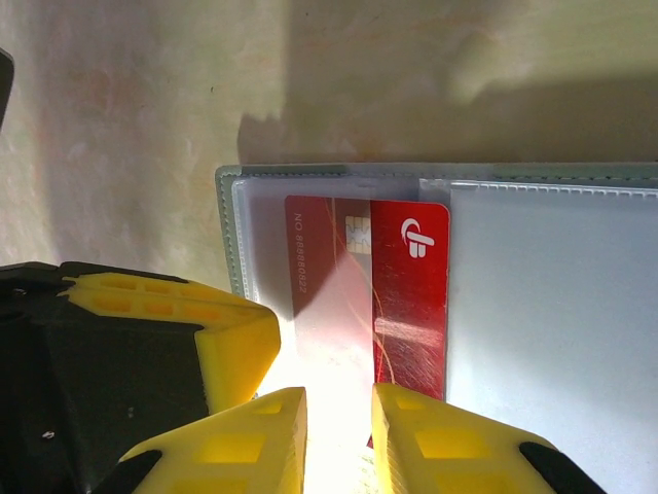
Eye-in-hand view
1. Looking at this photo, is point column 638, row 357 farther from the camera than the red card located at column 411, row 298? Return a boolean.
false
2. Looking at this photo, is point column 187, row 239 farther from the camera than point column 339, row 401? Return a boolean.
true
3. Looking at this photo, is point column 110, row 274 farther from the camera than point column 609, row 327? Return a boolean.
true
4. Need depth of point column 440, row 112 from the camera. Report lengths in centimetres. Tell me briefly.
It's roughly 10.4 centimeters from the lens.
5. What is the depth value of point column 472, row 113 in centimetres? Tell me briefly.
Somewhere near 9.9 centimeters.
